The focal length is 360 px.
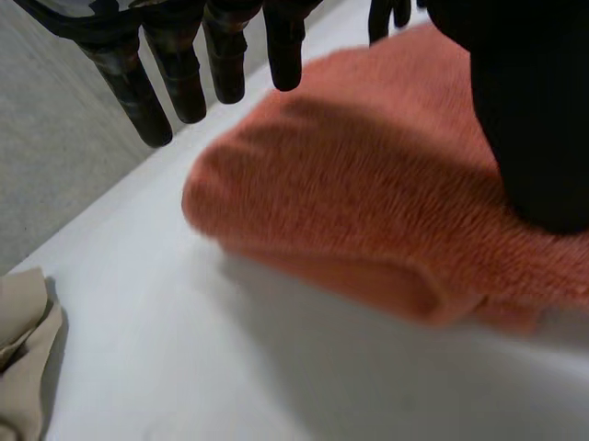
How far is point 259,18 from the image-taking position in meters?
0.689

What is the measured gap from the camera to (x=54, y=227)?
56.2 centimetres

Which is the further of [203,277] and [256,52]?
[256,52]

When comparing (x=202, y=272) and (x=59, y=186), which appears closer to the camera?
(x=202, y=272)

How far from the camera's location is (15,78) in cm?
50.2

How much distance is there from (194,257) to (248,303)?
0.072m

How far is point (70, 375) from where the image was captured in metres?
0.216

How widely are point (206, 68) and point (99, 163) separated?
0.815ft

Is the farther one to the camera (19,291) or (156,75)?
(156,75)

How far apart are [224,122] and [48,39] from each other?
285mm

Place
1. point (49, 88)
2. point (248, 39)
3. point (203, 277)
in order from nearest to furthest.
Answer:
point (203, 277) → point (49, 88) → point (248, 39)

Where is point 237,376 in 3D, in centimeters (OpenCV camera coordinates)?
(-2.7, 7.1, 16.6)

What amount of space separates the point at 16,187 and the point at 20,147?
0.060 meters

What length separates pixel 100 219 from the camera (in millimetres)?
466

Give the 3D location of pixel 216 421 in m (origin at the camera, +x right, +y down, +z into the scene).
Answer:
(-0.034, 0.085, 0.153)

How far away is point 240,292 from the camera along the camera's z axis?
0.685 feet

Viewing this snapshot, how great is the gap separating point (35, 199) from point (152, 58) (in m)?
0.289

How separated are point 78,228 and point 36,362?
31.6cm

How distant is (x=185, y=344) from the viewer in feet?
0.635

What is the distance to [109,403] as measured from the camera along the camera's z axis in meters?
0.184

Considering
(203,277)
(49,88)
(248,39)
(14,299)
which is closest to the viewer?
(203,277)

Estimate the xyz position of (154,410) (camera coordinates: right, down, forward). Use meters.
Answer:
(-0.067, 0.089, 0.170)

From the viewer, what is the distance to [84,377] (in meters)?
0.208
